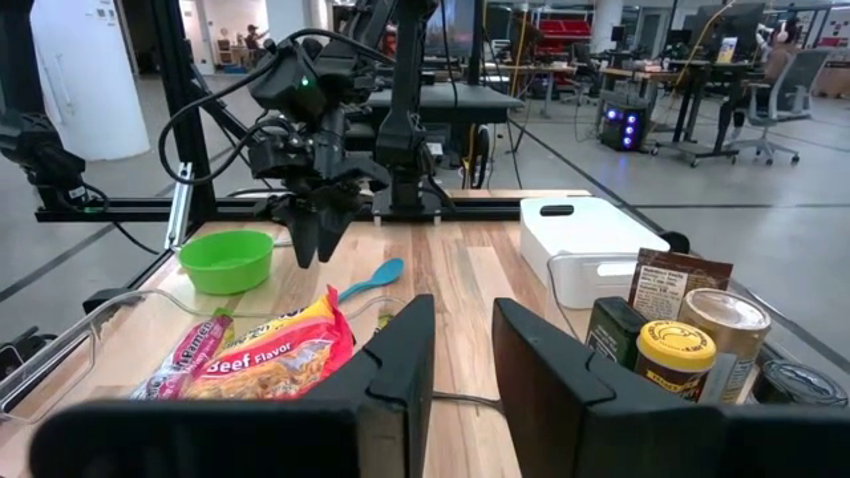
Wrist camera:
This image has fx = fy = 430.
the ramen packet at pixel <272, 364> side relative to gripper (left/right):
Left
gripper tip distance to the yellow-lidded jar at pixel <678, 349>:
25.7 centimeters
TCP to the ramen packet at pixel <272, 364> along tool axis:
12.7 centimeters
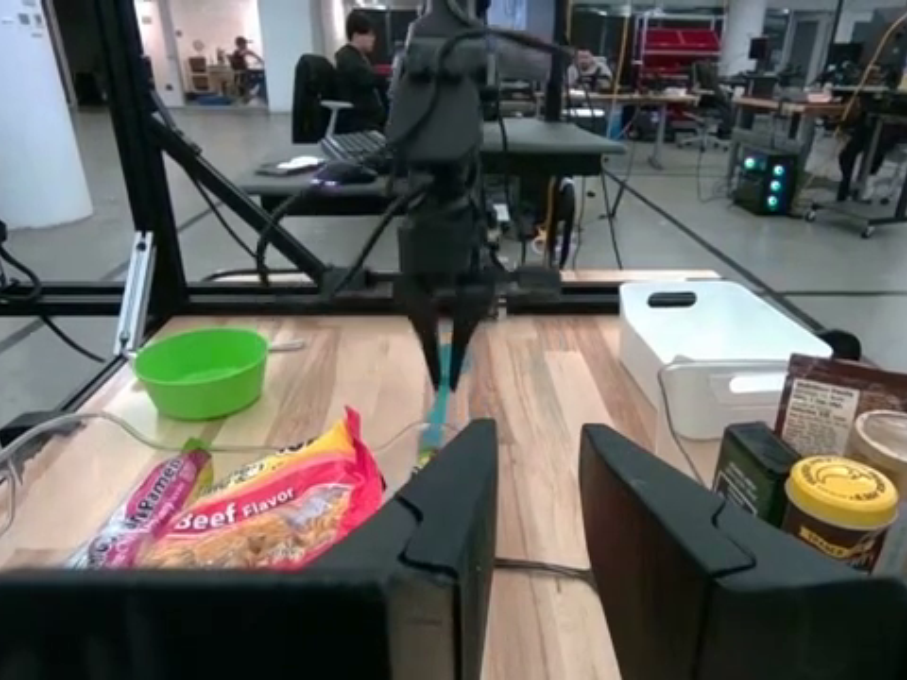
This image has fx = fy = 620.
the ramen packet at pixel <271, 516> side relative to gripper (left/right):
Left
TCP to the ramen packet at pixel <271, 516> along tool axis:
13.0 centimeters
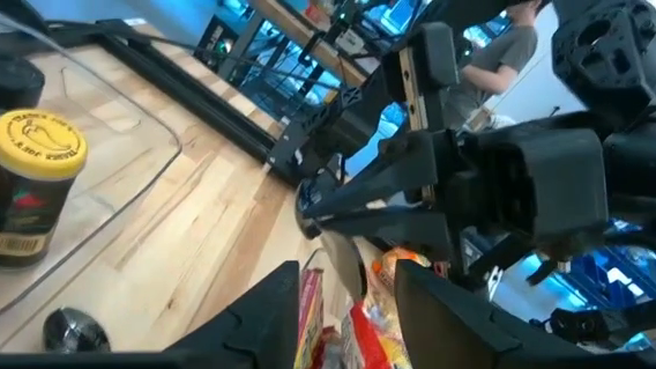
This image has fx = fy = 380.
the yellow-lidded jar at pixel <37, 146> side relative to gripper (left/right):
Left
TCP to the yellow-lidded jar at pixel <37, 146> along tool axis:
12.3 centimeters
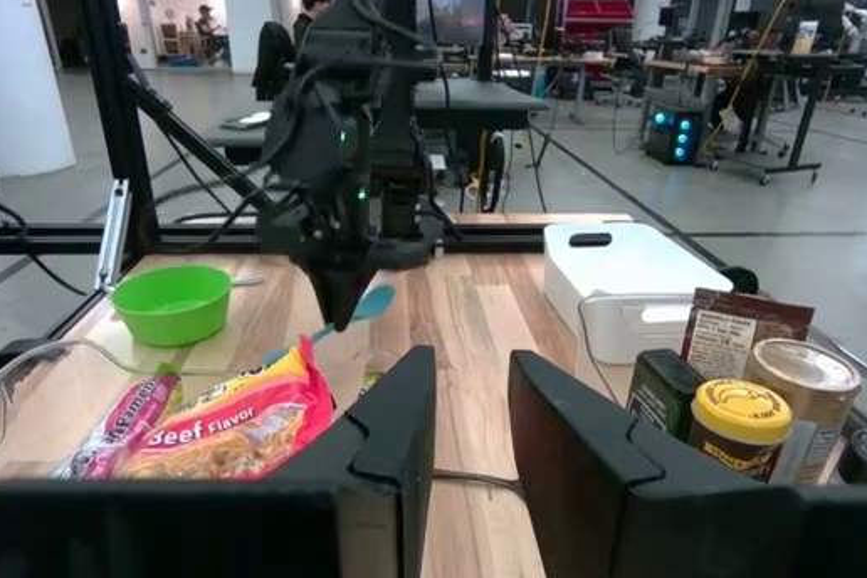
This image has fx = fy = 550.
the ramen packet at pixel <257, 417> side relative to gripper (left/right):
Left
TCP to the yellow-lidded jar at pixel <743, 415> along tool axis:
15.8 centimeters
